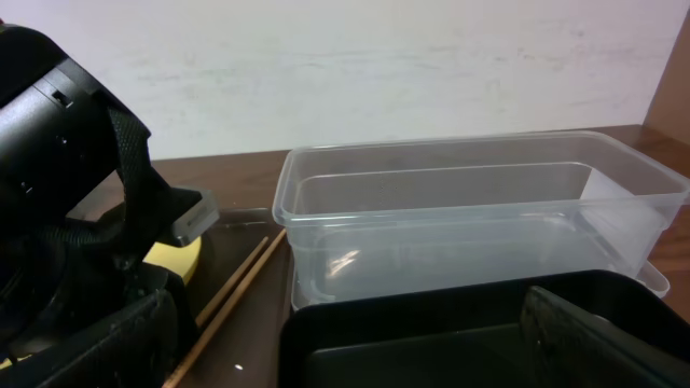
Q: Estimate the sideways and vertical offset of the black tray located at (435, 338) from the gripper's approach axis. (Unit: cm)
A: Aligning the claw with the black tray located at (435, 338) in the end effector's frame takes 7.1 centimetres to the right and 14.4 centimetres down.
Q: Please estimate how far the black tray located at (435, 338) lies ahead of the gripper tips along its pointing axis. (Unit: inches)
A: The black tray located at (435, 338) is 5.0 inches ahead.
